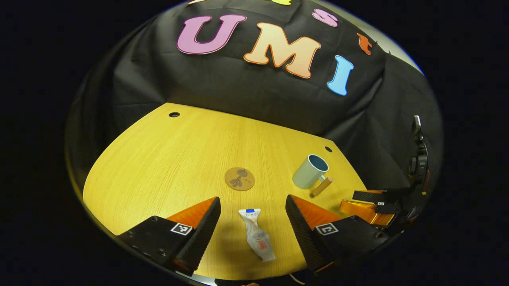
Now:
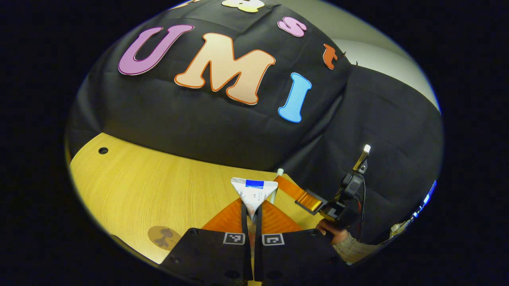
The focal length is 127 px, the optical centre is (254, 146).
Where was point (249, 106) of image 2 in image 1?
[304, 79]
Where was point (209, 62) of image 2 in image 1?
[269, 45]
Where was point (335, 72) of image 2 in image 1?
[372, 58]
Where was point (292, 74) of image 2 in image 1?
[336, 57]
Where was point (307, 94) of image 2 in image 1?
[351, 73]
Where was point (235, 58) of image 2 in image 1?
[289, 42]
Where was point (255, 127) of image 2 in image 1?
[309, 97]
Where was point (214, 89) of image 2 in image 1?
[276, 65]
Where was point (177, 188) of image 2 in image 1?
[250, 139]
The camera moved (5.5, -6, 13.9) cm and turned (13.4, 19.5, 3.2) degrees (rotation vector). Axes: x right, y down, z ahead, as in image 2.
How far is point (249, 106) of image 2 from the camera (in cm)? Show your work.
In image 1: (304, 79)
Lens distortion: too large to triangulate
Depth ~ 52.5 cm
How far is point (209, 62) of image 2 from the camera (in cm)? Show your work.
In image 1: (269, 45)
Lens distortion: too large to triangulate
Depth ~ 36.4 cm
